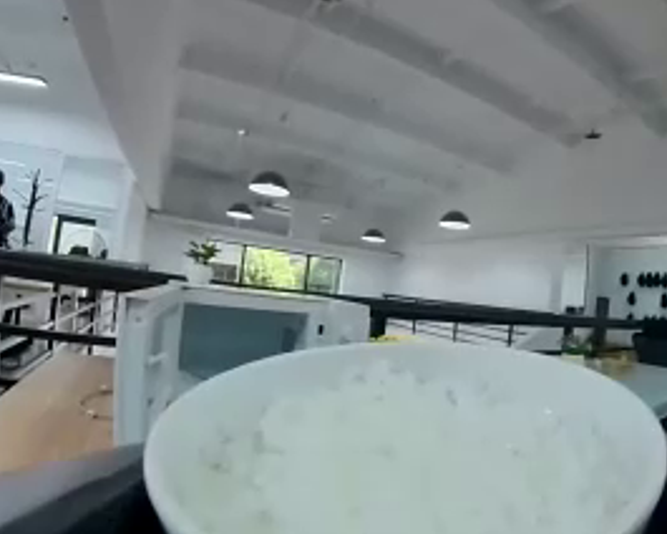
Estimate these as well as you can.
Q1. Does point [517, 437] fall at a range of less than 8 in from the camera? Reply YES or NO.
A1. YES

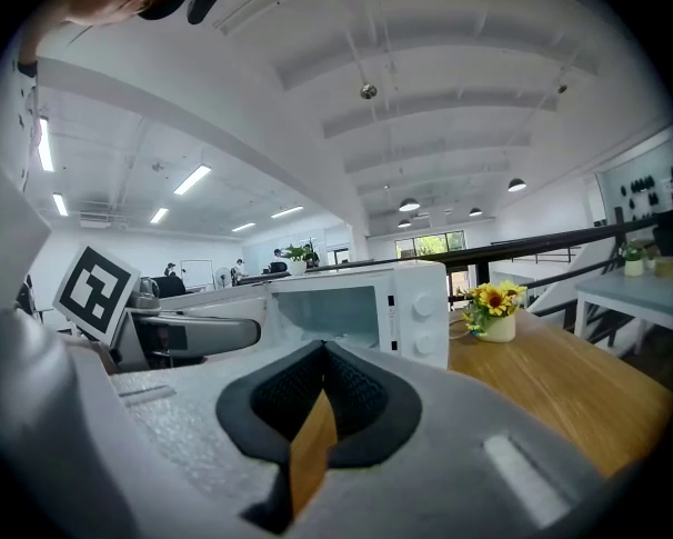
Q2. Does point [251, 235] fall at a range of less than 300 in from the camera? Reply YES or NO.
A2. YES

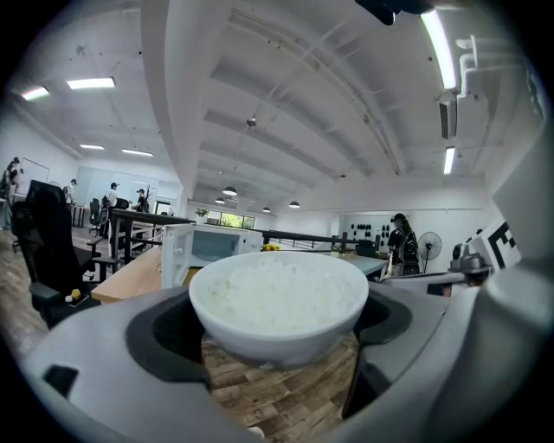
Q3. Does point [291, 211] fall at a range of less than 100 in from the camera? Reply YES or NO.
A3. NO

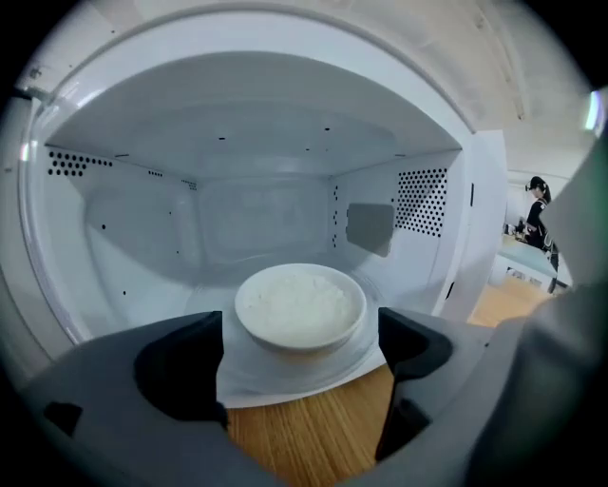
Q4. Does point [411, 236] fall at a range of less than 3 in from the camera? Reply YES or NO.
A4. NO

